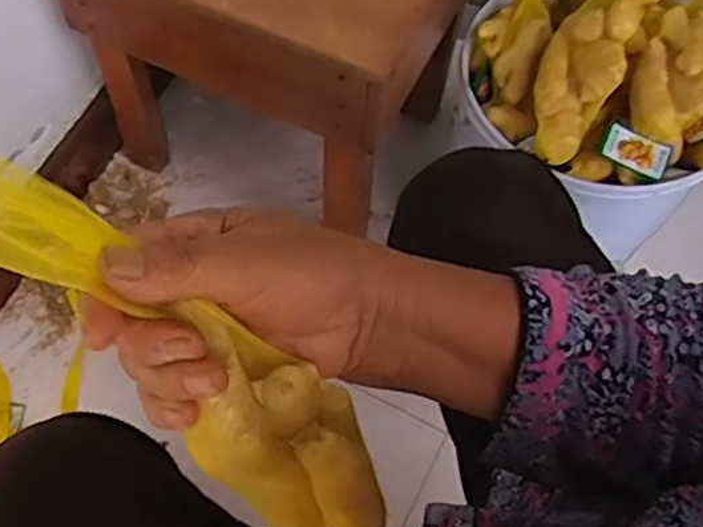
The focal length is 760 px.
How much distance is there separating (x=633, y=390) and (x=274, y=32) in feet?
1.650

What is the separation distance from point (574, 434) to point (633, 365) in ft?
0.139

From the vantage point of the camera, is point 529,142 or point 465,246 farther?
point 529,142

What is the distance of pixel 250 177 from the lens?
1.117 metres

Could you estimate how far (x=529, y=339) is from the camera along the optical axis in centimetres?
31.7

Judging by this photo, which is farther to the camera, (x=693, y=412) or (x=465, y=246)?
(x=465, y=246)

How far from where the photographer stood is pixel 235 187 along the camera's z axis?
110.4 cm

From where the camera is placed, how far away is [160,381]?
0.898 feet

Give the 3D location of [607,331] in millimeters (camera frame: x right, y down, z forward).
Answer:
(105, 29, 325)

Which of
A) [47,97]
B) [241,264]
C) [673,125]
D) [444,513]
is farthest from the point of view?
[47,97]

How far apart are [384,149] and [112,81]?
0.403 metres

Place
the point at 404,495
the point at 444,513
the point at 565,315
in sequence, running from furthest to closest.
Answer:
the point at 404,495 → the point at 444,513 → the point at 565,315

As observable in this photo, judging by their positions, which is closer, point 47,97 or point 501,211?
point 501,211

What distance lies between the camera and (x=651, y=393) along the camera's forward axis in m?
0.329

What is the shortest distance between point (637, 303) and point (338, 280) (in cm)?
13.5

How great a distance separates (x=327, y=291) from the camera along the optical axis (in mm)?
291

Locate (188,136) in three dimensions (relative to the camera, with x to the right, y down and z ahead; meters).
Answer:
(-0.246, -0.189, 1.130)

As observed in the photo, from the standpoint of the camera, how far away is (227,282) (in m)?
0.270

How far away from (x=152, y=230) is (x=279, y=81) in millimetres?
528

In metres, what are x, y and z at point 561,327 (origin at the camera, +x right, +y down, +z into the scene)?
(0.085, 0.027, 0.320)

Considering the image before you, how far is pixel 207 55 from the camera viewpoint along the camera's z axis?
80.5 cm

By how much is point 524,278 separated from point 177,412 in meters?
0.156

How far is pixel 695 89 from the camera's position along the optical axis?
0.722 meters
